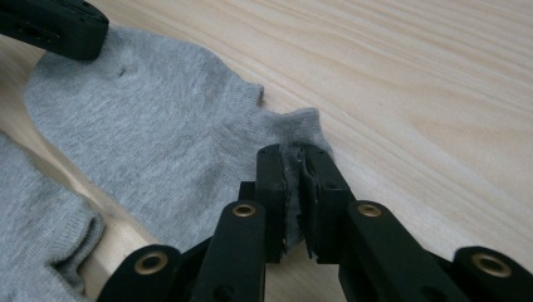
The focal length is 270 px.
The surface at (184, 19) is 0 mm above the work surface.
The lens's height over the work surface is 111 mm.
